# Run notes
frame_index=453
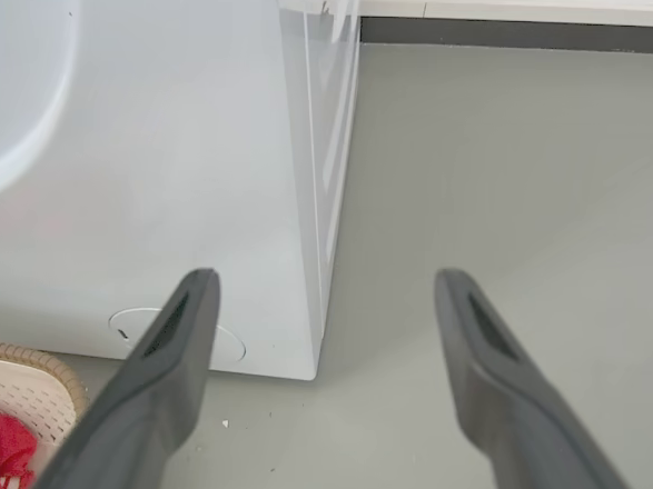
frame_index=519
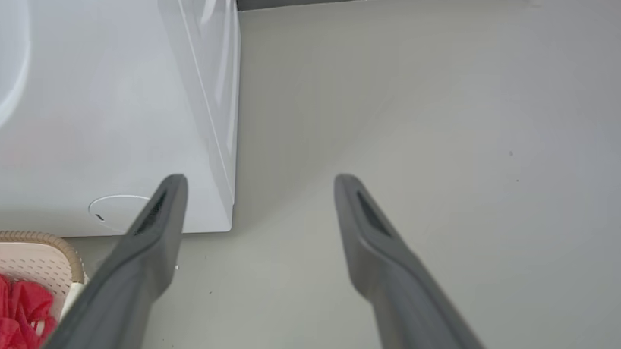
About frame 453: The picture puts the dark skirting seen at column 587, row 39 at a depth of 81.6 centimeters.
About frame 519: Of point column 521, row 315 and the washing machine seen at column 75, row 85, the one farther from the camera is point column 521, row 315.
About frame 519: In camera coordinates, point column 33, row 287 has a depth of 43.2 centimeters.
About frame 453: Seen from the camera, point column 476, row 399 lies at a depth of 8.8 centimeters.
